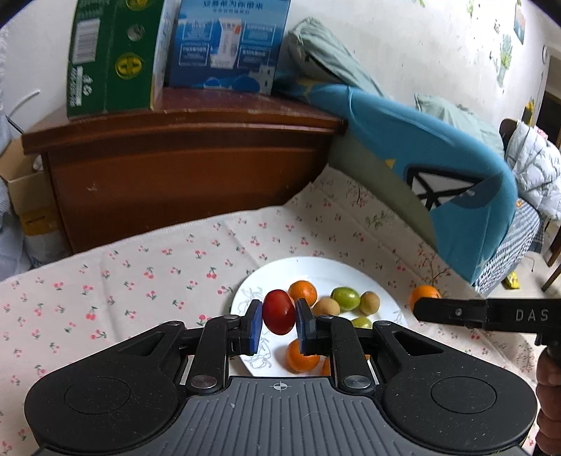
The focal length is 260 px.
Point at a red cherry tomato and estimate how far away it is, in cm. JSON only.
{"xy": [279, 314], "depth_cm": 14.1}
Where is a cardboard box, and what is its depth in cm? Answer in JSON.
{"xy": [227, 45], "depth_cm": 42.8}
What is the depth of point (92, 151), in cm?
25.5
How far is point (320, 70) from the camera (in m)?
0.427
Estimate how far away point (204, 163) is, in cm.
35.4
